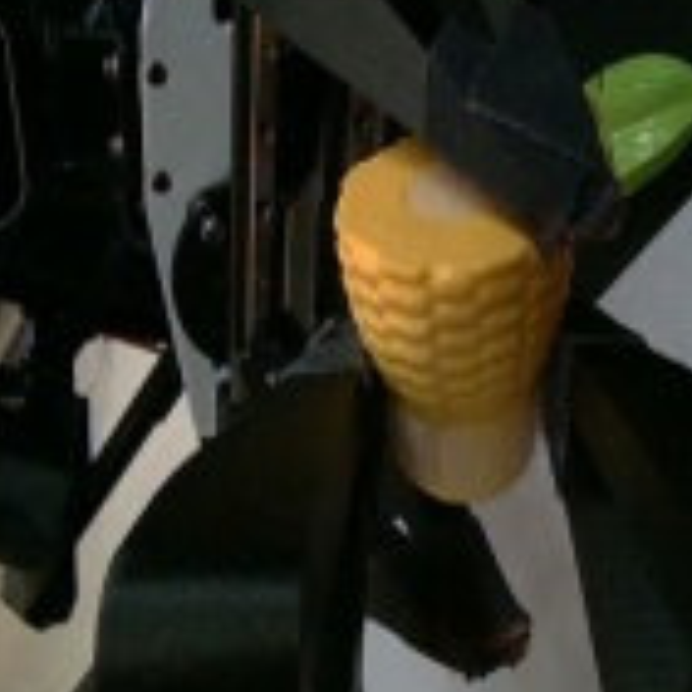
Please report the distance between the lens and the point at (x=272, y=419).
0.101 metres
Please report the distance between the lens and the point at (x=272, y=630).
0.074 metres
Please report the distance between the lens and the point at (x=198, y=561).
0.077 metres
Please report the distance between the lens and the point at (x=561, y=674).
0.364 metres
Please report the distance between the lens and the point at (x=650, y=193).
0.384 metres
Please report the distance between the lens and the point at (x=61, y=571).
0.814 metres
